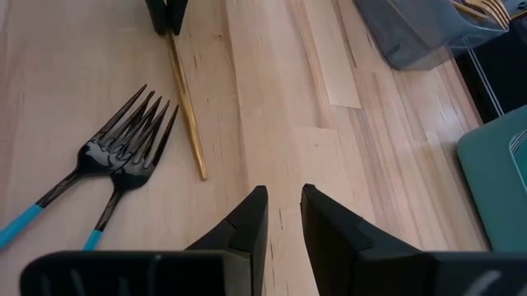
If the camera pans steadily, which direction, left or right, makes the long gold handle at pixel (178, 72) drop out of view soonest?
right
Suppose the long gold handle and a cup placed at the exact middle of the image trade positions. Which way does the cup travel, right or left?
left
